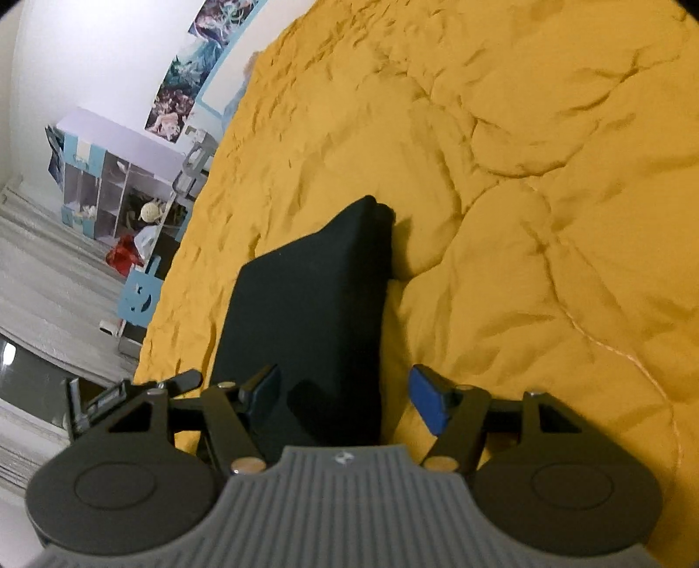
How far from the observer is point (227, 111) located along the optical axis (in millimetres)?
1377

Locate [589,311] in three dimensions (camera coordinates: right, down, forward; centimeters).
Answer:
(8.5, 0.6, 9.1)

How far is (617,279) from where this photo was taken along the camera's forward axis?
8.4 centimetres

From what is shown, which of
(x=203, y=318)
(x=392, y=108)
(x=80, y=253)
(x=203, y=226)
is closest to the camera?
(x=392, y=108)

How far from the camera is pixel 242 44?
1359mm

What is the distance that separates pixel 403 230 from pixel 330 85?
559 mm

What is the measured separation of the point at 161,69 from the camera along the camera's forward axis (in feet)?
4.754

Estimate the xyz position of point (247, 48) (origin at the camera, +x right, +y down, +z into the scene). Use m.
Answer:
(-0.551, -1.370, 1.379)

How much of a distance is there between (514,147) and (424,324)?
0.107 meters

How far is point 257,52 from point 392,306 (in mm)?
1894

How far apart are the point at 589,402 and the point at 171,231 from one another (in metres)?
2.633

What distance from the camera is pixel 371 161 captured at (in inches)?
10.26

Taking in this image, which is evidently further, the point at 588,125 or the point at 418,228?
the point at 418,228

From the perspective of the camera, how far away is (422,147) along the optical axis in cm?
21.0

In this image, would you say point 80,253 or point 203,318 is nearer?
point 203,318

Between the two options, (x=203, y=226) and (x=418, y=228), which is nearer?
(x=418, y=228)

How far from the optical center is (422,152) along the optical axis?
209mm

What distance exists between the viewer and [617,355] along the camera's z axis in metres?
0.077

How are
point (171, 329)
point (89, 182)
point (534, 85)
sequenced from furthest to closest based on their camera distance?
1. point (89, 182)
2. point (171, 329)
3. point (534, 85)

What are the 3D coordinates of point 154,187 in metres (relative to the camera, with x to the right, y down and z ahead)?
(-1.538, -0.857, 2.186)

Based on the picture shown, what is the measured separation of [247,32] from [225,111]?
516 mm

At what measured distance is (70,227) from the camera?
229.2 centimetres

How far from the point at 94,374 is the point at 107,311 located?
60.1cm
